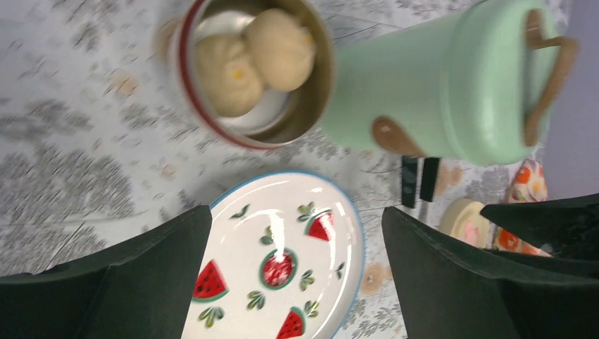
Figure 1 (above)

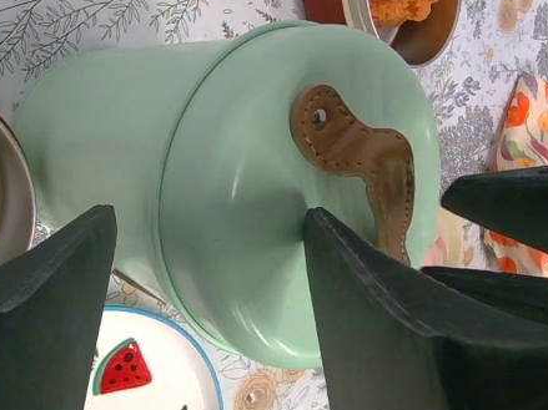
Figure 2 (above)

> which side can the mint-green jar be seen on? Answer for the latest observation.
left
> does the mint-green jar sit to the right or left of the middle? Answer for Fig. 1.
right
